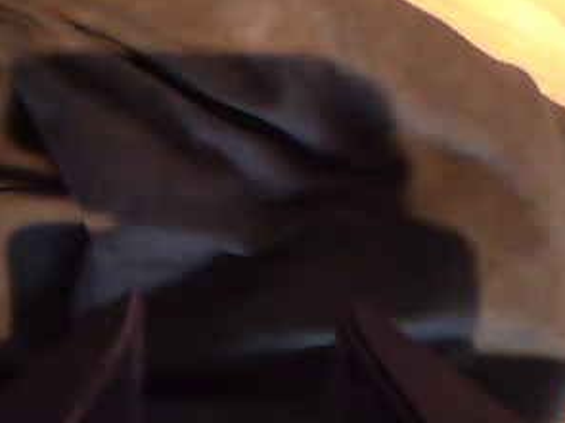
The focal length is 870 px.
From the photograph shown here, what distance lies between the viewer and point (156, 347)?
8.52 inches

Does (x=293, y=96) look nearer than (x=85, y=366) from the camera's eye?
No

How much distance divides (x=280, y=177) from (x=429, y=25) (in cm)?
5.7

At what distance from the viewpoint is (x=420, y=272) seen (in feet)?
0.703

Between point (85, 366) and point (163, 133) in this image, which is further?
point (163, 133)

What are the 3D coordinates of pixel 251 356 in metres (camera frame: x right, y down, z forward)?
(-0.008, 0.035, 0.215)

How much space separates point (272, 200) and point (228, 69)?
0.035 metres

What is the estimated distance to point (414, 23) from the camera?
0.229 m

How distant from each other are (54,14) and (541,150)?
129mm

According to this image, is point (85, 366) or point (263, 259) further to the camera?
point (263, 259)

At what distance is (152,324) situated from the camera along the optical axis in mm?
217

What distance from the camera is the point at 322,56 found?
0.220 metres

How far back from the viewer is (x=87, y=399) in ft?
0.320

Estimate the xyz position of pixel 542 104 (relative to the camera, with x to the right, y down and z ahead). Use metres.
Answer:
(0.066, -0.027, 0.224)

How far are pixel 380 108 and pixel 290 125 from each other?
23 millimetres

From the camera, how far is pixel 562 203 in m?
0.216

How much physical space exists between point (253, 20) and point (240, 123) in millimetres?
27

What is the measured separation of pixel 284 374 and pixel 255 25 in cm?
8.8

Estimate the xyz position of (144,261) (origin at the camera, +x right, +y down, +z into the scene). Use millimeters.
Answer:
(-34, 12, 217)

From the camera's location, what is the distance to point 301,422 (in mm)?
215

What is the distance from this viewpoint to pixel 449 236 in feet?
0.708
